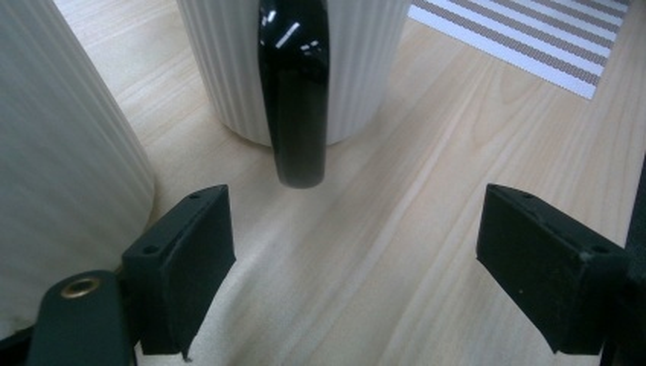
Input: Estimate how far from the lens the surface at <118, 77> is. Answer in centimetres. Round it.
Output: Approximately 17 centimetres.
Input: Depth to the brass fitting located at <78, 288>, please. Answer in centimetres. Round it.
Output: The brass fitting located at <78, 288> sits about 6 centimetres away.
Input: Depth estimate for the surface at <92, 295>, please. Answer in centimetres. Round it.
Output: It's roughly 6 centimetres from the lens.
Input: Depth-wise, the surface at <31, 231> or the surface at <204, 44>: which comes first?
Output: The surface at <31, 231> is closer.
Input: Give me the depth of the surface at <51, 171>. Answer in centimetres. Round it.
Output: 8 centimetres from the camera.
